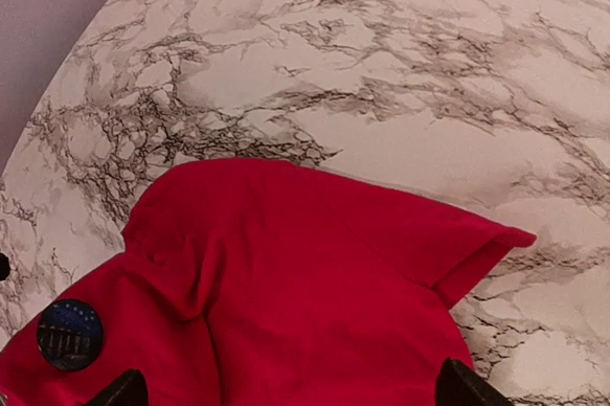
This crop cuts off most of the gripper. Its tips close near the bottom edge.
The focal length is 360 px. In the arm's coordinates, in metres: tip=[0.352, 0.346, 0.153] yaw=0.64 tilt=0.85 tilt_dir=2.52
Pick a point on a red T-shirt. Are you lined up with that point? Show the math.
Red T-shirt: pixel (276, 295)
Going straight down, the gripper lands at: (354, 358)
Gap right in the picture ≈ -0.054 m
Gap up in the picture ≈ 0.044 m
Picture right, in the arm's axes = (cos(yaw), sin(yaw)) = (cos(0.64), sin(0.64)) = (0.802, 0.597)
Picture up, in the arm's axes = (-sin(yaw), cos(yaw)) = (-0.597, 0.802)
Move = gap right * picture right + gap up * picture up = -0.054 * (0.802, 0.597) + 0.044 * (-0.597, 0.802) = (-0.070, 0.003) m
Goal = tip + move = (0.352, 0.346) + (-0.070, 0.003) = (0.282, 0.349) m
Length of the move = sqrt((-0.070)^2 + 0.003^2) = 0.070 m
Lined up (within 0.02 m)? 0.070 >= 0.02, so no
